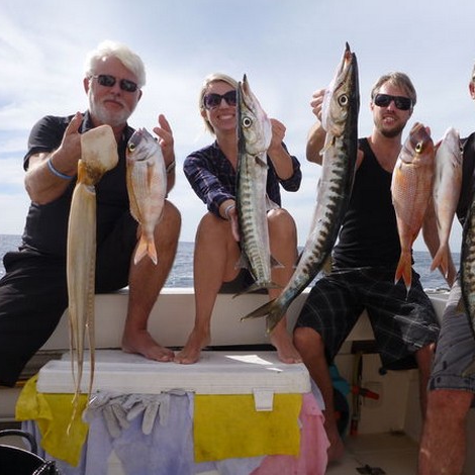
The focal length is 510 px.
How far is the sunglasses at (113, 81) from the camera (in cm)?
164.0
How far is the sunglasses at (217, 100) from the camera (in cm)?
198.0
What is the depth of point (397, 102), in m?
1.93
